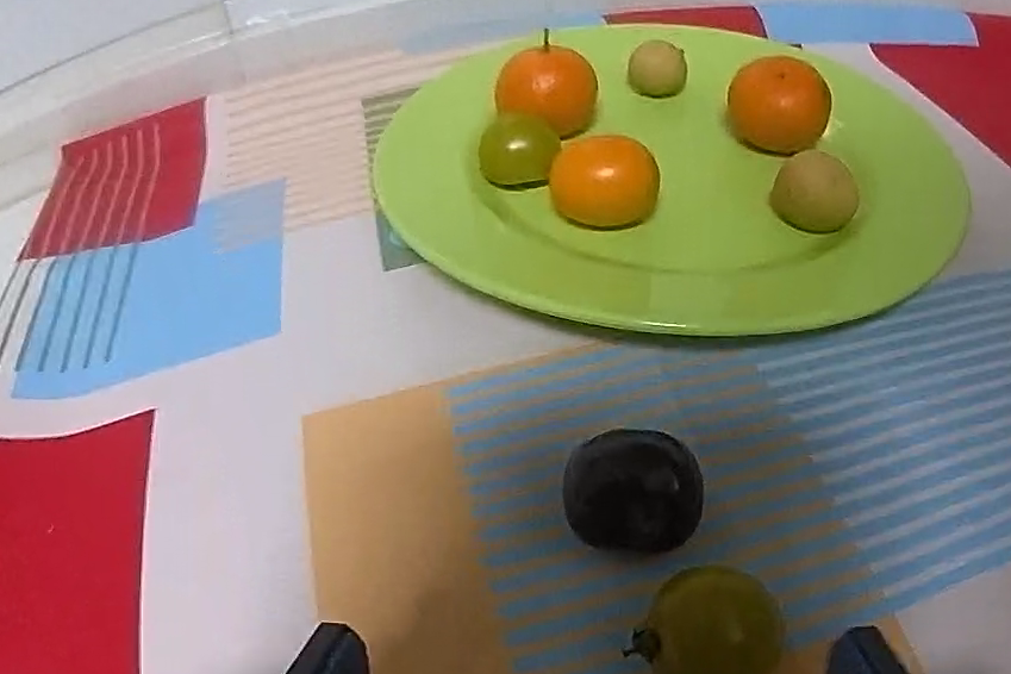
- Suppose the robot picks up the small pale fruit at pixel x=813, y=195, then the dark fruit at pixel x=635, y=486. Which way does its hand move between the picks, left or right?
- Left.
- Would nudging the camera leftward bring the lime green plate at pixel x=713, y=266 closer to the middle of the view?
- No.
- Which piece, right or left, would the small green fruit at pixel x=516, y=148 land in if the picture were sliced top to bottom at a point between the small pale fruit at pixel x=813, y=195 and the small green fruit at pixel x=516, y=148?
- Left.
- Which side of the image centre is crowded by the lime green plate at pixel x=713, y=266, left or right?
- Right.
